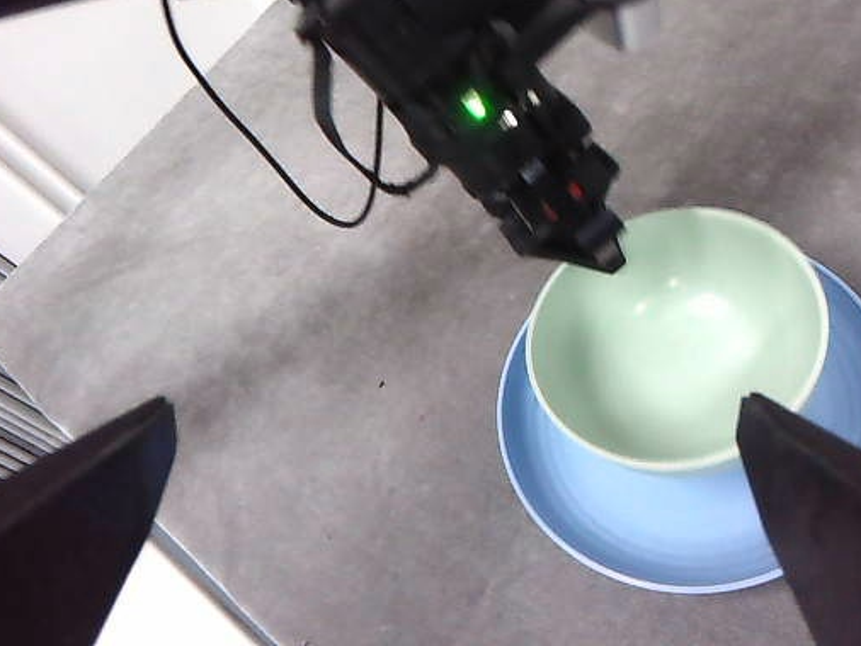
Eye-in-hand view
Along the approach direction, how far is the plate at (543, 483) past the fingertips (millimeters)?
225 mm
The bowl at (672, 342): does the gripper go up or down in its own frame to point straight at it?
down
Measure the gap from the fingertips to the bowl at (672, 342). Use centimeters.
30 cm
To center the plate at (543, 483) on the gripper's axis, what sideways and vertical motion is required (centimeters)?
5 cm right, then 20 cm down
